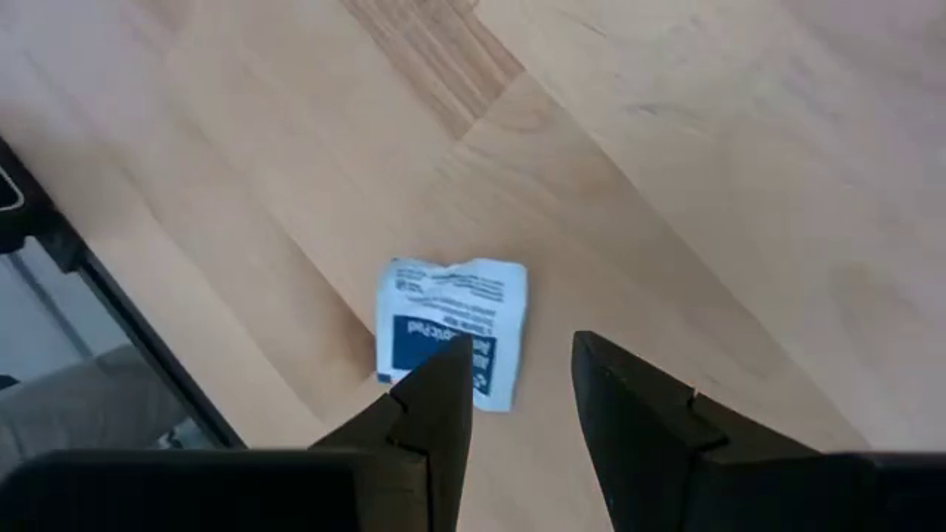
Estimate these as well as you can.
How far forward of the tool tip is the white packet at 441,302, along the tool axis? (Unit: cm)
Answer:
3.8 cm
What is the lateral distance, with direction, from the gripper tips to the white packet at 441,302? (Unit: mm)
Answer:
left: 21 mm
